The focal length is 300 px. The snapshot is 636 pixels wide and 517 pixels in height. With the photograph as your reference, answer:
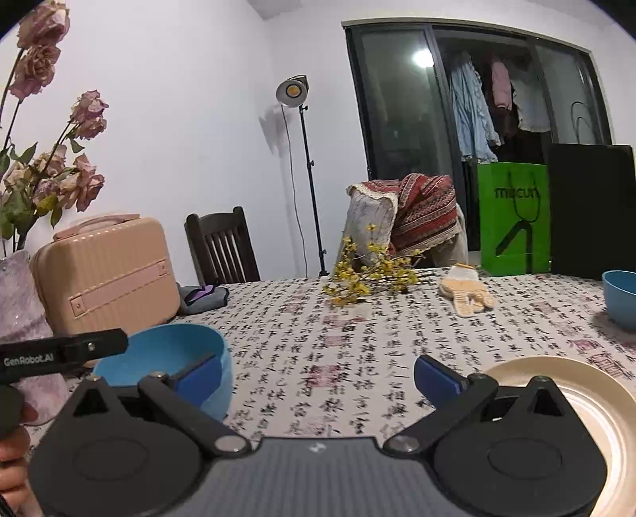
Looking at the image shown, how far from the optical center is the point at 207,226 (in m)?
1.049

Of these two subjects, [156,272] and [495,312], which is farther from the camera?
[156,272]

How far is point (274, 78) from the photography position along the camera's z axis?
1.799 metres

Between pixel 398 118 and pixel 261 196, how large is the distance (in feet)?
3.943

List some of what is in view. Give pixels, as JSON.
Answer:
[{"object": "cream plate", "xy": [576, 402]}, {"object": "small blue bowl", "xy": [622, 296]}]

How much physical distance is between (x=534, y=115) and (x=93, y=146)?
351.9 centimetres

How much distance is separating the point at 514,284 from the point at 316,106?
1869 mm

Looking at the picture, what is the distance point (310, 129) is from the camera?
188.2 centimetres

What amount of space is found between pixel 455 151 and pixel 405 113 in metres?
0.469

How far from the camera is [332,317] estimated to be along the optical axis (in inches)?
21.58

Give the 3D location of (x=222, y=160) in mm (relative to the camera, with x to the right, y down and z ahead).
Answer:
(-447, -583, 1227)

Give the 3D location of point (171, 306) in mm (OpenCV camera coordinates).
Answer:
(-339, 45, 622)

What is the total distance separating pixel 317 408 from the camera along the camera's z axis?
12.10 inches

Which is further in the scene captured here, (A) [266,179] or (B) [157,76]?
(A) [266,179]

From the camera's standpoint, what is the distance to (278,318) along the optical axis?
576 millimetres

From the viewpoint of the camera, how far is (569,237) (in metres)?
0.530

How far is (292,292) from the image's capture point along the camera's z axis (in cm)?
72.9

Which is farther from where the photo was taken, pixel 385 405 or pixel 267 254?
pixel 267 254
